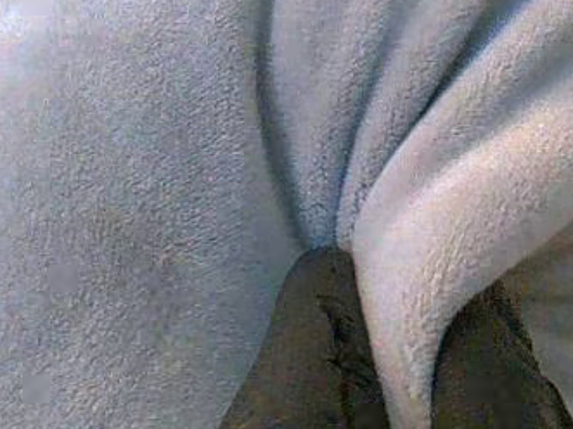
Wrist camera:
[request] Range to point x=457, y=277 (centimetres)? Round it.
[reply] 7
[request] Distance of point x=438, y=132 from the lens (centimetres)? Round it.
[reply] 8
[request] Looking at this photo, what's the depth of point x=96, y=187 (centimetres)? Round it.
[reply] 10
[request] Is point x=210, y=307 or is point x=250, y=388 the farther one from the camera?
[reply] point x=210, y=307
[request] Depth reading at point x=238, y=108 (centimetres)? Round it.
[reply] 9
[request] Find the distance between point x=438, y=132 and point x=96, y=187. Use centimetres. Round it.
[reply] 5
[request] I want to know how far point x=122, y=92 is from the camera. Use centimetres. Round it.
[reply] 10
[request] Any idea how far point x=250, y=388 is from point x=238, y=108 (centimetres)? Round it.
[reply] 4
